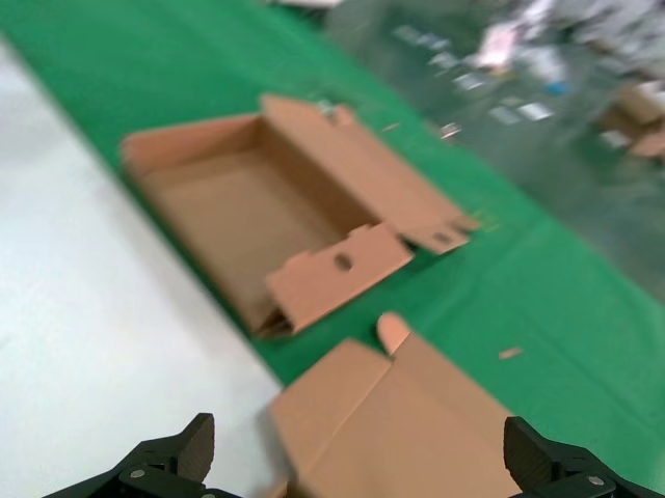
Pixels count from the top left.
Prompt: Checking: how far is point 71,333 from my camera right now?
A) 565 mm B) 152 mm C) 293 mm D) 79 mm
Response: C)

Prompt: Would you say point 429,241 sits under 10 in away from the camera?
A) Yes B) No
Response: B)

